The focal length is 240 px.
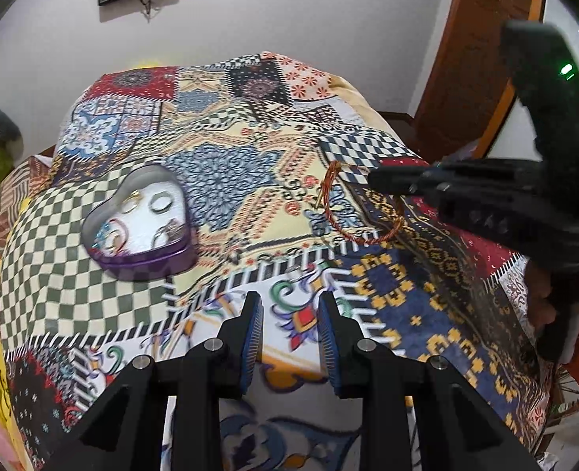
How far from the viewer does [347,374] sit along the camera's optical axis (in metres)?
0.066

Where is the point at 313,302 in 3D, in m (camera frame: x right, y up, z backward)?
(0.014, -0.039, -0.139)

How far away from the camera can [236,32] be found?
0.939m

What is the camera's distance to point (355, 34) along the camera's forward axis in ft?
3.727

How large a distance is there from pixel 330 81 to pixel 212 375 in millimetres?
700

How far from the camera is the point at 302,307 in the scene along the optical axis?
0.136 metres

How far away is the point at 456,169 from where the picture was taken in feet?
0.457

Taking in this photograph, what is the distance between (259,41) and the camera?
3.375 feet

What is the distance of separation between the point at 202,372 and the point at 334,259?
11.5 centimetres

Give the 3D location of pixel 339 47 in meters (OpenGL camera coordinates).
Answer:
(0.322, 1.212, -1.201)

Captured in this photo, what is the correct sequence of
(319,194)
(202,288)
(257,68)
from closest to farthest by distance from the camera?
(202,288)
(319,194)
(257,68)

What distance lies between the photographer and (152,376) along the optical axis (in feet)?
0.190

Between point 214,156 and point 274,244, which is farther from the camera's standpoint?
point 214,156

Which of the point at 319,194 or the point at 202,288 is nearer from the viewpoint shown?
the point at 202,288

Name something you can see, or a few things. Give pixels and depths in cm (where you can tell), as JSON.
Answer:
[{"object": "wooden door", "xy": [477, 62]}, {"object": "purple heart-shaped tin", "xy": [140, 224], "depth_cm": 16.6}, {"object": "bracelet", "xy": [354, 220]}]

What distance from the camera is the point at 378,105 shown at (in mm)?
1716

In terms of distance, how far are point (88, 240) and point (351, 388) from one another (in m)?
0.200

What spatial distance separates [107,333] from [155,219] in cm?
9.7
